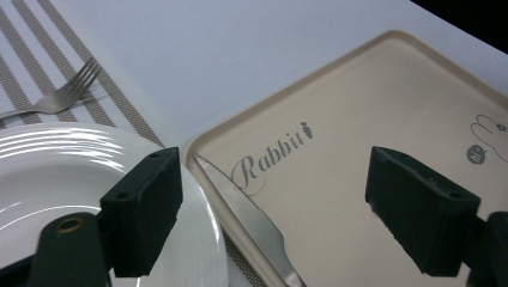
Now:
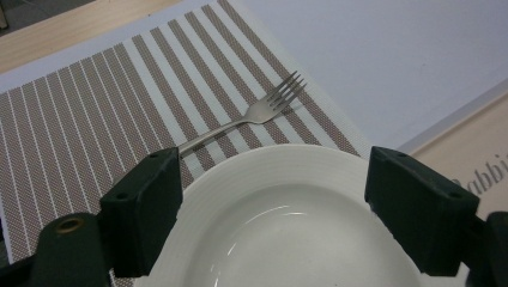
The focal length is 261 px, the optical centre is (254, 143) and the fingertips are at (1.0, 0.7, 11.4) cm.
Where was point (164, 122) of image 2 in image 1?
out of view
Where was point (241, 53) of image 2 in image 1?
[47, 43]
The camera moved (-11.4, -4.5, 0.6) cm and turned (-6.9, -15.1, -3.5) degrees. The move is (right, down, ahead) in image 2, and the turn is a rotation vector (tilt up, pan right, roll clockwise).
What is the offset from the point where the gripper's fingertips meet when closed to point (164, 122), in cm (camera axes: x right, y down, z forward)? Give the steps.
Same point in image 1: out of view, so can't triangulate
Estimated depth: about 25.1 cm
Right of the camera = (x - centre x) * depth / focal length = (164 - 254) * 25.1 / 261 = -8.7 cm
Down from the camera = (y - centre y) * depth / focal length = (122 - 143) * 25.1 / 261 = -2.0 cm
Offset = (right, down, depth) - fingertips = (-8.7, -2.0, 25.1) - (1.0, 0.7, 11.4) = (-9.7, -2.7, 13.7) cm
Between the fingers? no
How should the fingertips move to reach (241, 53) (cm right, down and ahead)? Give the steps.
Same point in image 1: (47, 43)
Lens distortion: small
Without the rotation = (47, 43) rotated by (6.9, 15.1, 3.5) degrees = (141, 14)
Shift in x = 141 - 241 = -100 px
Pixels from centre = 141 - 254 = -113 px
Depth = (focal length * move right - pixels from centre * move ahead) / shift = (261 * (-11.4) - (-113) * 0.6) / (-100) = (-2975.4 - (-67.8)) / (-100) = -2907.6 / (-100) = 29.1 cm
Right of the camera: about -1.4 cm
Down from the camera: about -10.2 cm
Offset = (right, down, depth) - fingertips = (-1.4, -10.2, 29.1) - (1.0, 0.7, 11.4) = (-2.4, -10.9, 17.7) cm
Between the fingers? no
